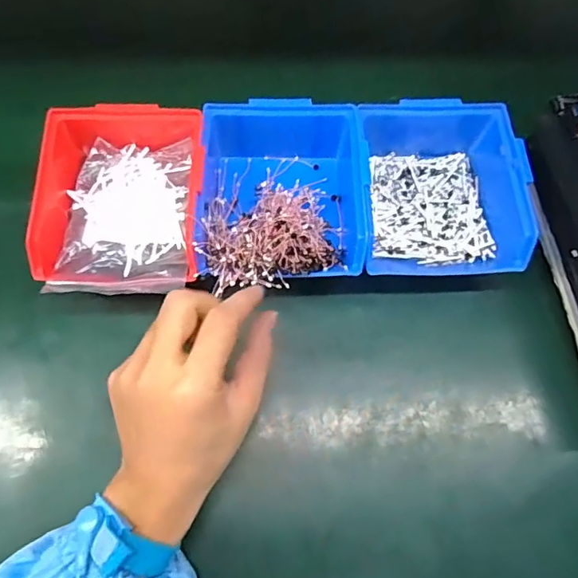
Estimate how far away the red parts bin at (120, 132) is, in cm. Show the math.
Edges: (114, 103), (114, 293)
True span ~ 15.0 cm
Span in the image = 293 - 103 = 190 px
Focal length ~ 490 px
Distance = focal length * true span / span in the image = 490 * 15.0 / 190 = 38.7 cm
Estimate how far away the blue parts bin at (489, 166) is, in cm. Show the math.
Edges: (363, 181), (531, 181)
True span ~ 13.6 cm
Span in the image = 531 - 363 = 168 px
Distance = focal length * true span / span in the image = 490 * 13.6 / 168 = 39.7 cm
